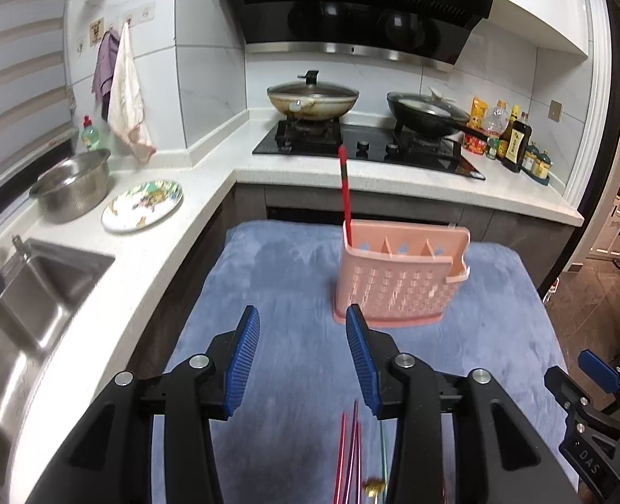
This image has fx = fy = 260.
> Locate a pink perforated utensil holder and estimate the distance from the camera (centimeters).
(399, 281), 32.3cm
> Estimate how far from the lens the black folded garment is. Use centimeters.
no black folded garment in this image
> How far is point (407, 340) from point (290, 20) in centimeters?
108.3cm
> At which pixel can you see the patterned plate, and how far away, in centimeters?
(142, 206), 49.8cm
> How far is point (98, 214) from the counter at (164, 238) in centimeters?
26.3cm
